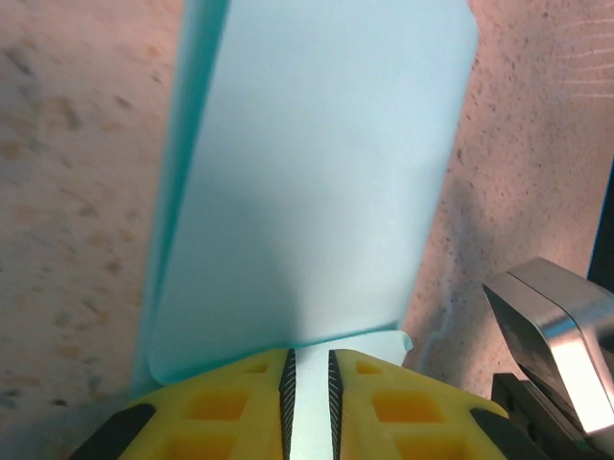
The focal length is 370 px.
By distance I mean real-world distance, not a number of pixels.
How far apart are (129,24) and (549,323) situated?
4.75 inches

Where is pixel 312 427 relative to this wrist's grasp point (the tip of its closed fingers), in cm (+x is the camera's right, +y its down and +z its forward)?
(0.0, 2.6, 2.0)

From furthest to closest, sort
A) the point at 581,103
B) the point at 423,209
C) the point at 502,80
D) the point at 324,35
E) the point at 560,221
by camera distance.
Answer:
the point at 560,221 > the point at 581,103 > the point at 502,80 > the point at 423,209 > the point at 324,35

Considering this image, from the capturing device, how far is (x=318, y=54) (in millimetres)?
87

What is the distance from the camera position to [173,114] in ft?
0.215

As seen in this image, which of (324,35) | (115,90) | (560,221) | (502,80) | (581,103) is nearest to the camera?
(115,90)

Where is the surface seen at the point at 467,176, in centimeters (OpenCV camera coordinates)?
(6.7, -2.2, 15.6)

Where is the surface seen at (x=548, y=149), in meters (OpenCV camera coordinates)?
(0.151, -0.050, 0.232)

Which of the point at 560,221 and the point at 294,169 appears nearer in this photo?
the point at 294,169

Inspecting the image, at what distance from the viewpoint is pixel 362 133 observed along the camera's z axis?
10.3 cm

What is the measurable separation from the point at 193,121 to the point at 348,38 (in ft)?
0.158

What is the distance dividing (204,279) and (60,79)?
42 millimetres

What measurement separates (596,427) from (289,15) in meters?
0.135

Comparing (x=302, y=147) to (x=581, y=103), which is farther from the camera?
(x=581, y=103)

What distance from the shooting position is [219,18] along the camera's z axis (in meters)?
0.068

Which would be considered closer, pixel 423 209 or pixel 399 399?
pixel 399 399

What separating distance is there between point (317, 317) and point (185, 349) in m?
0.039

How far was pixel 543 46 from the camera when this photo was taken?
0.619ft

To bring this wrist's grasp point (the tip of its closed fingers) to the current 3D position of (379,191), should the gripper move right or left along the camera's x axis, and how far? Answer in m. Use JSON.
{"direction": "right", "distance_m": 0.021}

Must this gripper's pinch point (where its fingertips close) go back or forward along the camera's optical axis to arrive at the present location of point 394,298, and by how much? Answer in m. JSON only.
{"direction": "forward", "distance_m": 0.039}

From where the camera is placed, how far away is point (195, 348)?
7.9 centimetres

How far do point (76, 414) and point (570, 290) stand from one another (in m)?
0.128

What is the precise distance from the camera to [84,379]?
64 millimetres

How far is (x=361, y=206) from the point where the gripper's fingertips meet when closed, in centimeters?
4.6

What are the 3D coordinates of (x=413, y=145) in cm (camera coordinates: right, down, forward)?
(3.5, -2.8, 12.2)

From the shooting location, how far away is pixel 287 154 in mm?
86

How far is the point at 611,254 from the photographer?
474 mm
